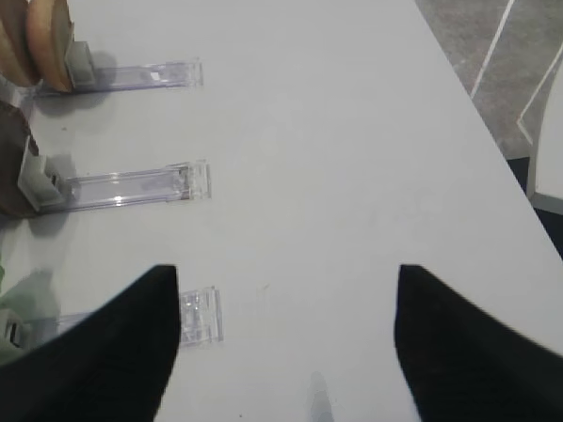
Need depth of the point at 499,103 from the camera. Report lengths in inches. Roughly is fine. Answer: Depth: 58 inches.
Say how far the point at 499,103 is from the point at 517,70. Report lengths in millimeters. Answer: Somewhere around 203 millimeters.
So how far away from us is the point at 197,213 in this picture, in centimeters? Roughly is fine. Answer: It's about 38 centimeters away.
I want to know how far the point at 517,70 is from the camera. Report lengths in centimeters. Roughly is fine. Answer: Depth: 157 centimeters.
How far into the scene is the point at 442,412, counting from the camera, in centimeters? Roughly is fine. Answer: That's 9 centimeters.
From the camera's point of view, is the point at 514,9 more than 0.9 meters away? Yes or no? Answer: Yes
